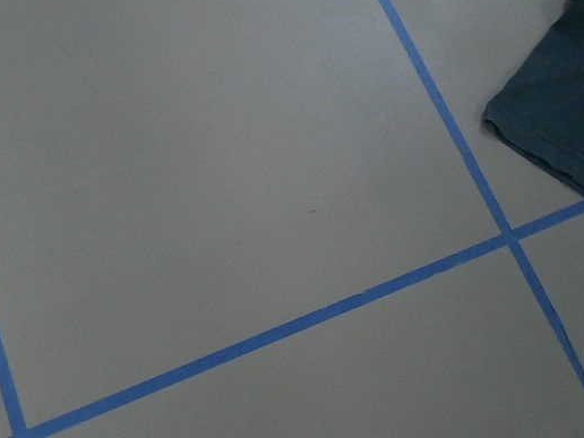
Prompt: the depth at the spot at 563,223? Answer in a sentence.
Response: The camera sees the spot at 563,223 at a depth of 44.5 cm.

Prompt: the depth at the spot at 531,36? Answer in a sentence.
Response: The camera sees the spot at 531,36 at a depth of 49.9 cm.

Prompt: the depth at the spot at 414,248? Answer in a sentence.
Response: The camera sees the spot at 414,248 at a depth of 42.7 cm.

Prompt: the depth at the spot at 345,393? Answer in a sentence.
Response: The camera sees the spot at 345,393 at a depth of 38.8 cm.

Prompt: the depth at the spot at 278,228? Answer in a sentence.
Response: The camera sees the spot at 278,228 at a depth of 42.2 cm.

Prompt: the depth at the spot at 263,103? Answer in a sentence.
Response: The camera sees the spot at 263,103 at a depth of 45.4 cm.

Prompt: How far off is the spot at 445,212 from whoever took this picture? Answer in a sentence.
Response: Along the camera's viewing axis, the spot at 445,212 is 43.9 cm out.

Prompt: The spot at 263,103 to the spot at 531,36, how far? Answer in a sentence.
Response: The spot at 531,36 lies at a distance from the spot at 263,103 of about 25.9 cm.

